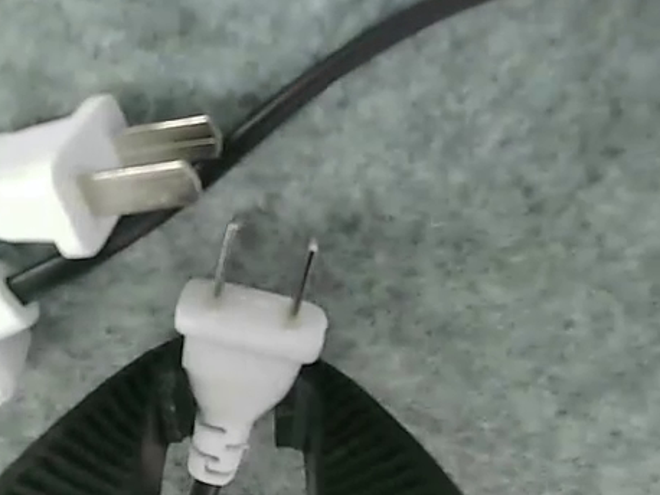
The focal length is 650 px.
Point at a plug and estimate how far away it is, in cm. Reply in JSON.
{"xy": [250, 337], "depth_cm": 10.2}
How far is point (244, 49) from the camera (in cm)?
9.5
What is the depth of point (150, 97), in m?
0.10
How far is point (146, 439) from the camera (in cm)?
10.1
